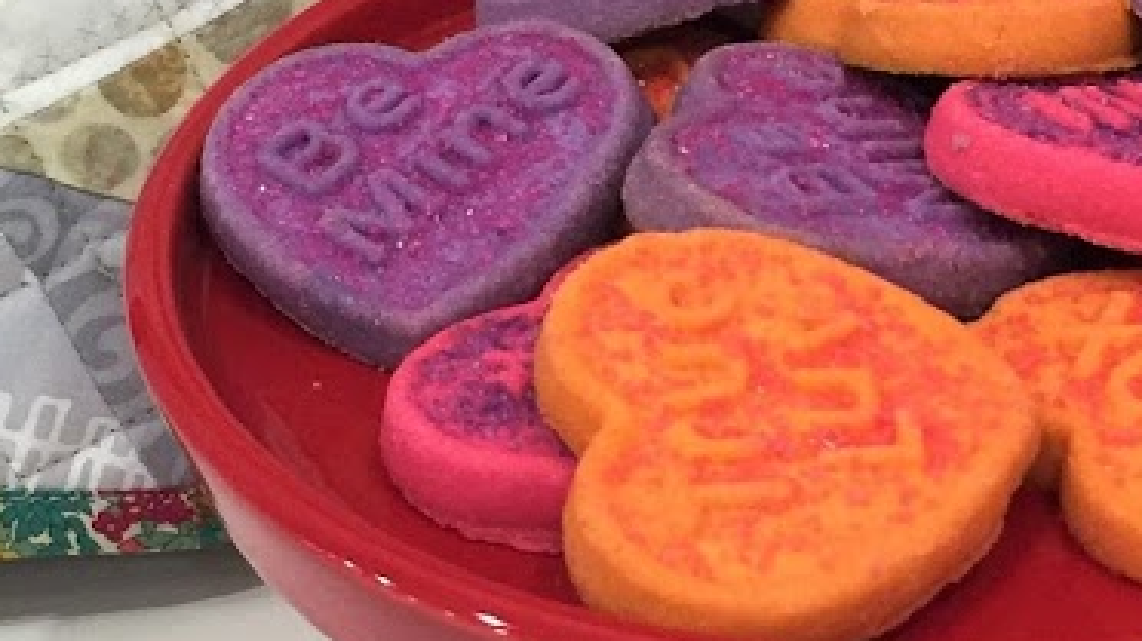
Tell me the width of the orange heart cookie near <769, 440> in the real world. 59 mm or so.
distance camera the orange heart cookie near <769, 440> 513 mm or so.
